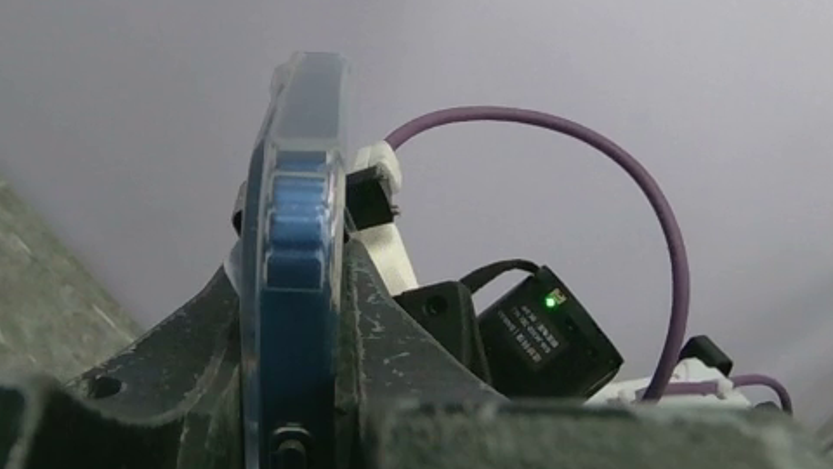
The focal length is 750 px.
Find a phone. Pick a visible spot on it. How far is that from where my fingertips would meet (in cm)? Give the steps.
Where the fingertips would meet: at (310, 251), depth ≈ 14.9 cm
Phone: at (285, 270), depth ≈ 8.5 cm
Forward = object depth - fingertip depth = 8.5 - 14.9 = -6.4 cm
Right of the fingertips ≈ 0.0 cm
Down from the fingertips ≈ -0.5 cm
Straight-line distance = sqrt(forward^2 + right^2 + down^2) = sqrt((-6.4)^2 + 0.0^2 + (-0.5)^2) = 6.4 cm
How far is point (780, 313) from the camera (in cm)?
77.1
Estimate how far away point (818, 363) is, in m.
0.772
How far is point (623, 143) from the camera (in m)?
0.771
